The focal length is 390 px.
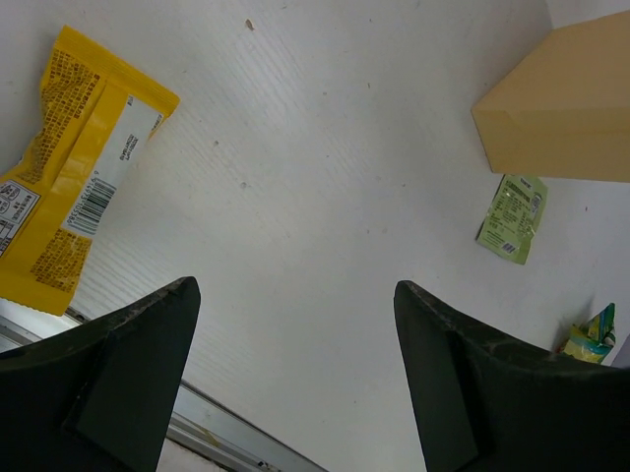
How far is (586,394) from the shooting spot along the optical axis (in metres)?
0.047

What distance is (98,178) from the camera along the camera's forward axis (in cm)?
20.0

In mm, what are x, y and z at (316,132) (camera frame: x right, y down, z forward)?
(7, -82, 294)

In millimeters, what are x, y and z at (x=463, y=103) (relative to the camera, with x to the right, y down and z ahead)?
(149, -130, 367)

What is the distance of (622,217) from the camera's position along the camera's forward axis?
23.93 inches

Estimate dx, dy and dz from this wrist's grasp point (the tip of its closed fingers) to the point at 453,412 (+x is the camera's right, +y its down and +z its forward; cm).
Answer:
(3.7, 2.1, -6.6)

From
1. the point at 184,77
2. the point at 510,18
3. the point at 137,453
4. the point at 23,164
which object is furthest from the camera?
the point at 510,18

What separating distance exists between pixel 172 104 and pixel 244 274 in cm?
12.8

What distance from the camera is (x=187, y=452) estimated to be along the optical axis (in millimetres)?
299

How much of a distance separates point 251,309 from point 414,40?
259 mm

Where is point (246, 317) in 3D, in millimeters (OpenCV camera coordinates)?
(-47, 60, 300)

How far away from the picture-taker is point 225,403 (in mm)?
309

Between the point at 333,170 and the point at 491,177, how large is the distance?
0.680 feet

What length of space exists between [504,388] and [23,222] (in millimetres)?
211

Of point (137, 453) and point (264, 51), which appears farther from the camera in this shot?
point (264, 51)

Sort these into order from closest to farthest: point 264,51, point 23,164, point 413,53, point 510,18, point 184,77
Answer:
point 23,164 → point 184,77 → point 264,51 → point 413,53 → point 510,18

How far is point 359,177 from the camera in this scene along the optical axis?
0.324m

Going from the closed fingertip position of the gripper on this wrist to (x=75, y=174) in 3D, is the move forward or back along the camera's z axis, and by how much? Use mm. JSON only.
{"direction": "forward", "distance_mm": 42}

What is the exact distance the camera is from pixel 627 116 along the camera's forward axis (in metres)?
0.278

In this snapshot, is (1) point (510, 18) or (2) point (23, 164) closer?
(2) point (23, 164)

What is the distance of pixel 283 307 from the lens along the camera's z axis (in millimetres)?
315

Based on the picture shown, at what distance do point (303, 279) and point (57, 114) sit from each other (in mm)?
201

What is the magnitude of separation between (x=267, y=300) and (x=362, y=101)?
0.577ft

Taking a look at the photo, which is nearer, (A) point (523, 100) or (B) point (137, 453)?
(B) point (137, 453)

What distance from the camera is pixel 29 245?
18.9cm

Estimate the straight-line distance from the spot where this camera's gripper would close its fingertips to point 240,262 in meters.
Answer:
0.144

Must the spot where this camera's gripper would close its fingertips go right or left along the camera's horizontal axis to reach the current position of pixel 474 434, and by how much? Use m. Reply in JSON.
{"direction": "right", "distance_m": 0.037}
